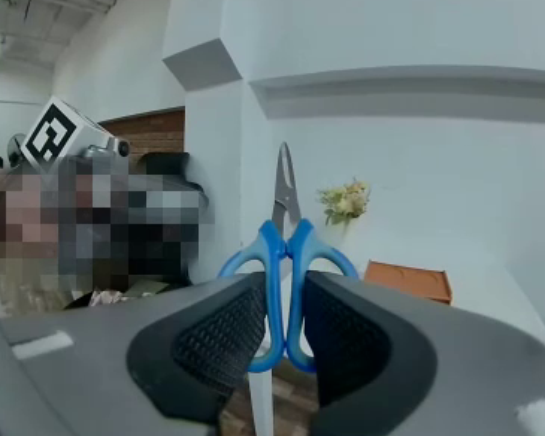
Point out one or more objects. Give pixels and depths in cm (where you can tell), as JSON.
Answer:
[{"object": "scissors", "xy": [284, 179]}, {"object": "box", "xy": [408, 278], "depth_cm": 61.2}]

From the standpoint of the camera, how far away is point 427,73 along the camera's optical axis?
1.924ft

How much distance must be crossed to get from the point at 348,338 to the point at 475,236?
982 mm

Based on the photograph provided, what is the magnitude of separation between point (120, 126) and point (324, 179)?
206.7cm

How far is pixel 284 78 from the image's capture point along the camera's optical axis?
805 millimetres

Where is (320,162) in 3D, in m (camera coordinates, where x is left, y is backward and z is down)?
(-0.211, -0.956, -0.244)

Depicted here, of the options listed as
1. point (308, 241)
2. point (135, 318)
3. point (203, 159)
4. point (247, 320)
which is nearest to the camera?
point (135, 318)

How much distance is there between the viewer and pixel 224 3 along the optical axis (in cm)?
63.9

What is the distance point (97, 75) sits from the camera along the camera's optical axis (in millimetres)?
1810

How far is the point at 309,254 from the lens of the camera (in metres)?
0.126

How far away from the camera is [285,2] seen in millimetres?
668

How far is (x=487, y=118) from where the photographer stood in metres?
0.565

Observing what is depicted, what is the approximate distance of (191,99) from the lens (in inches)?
40.61

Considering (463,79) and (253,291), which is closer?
(253,291)

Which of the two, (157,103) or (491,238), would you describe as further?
(157,103)

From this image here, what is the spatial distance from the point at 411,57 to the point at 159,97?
4.839ft

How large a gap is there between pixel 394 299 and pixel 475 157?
0.928m

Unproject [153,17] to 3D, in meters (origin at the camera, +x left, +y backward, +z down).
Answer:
(0.985, -1.203, -1.478)
